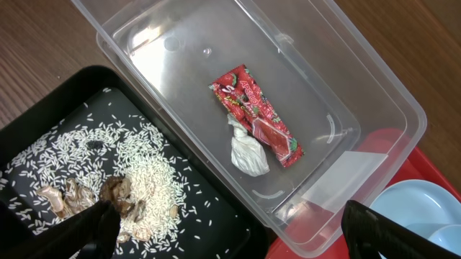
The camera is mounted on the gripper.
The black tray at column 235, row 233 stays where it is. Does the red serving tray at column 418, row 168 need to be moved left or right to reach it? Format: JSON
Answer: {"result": "left"}
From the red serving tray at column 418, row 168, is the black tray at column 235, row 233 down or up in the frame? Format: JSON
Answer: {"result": "down"}
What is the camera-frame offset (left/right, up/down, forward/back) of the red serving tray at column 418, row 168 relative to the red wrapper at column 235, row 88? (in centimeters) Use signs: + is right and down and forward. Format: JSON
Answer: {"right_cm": 26.0, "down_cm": 10.4, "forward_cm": 4.8}
